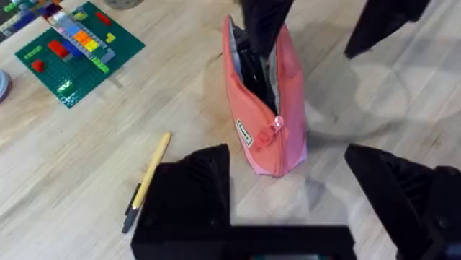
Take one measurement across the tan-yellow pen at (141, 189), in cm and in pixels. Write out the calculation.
True size ≈ 14.3 cm
Endpoints: (123, 232), (167, 132)
Size in the image = √((167 − 123)² + (232 − 132)²) = 109 px
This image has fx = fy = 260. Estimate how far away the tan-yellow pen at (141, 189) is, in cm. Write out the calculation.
Depth = focal length × true size ÷ size in the image = 260 × 14.3 ÷ 109 = 34.1 cm
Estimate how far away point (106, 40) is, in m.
0.452
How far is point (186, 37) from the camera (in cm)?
45.6
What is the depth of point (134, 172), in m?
0.369
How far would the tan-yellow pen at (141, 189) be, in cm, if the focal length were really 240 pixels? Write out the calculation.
Depth = focal length × true size ÷ size in the image = 240 × 14.3 ÷ 109 = 31.5 cm
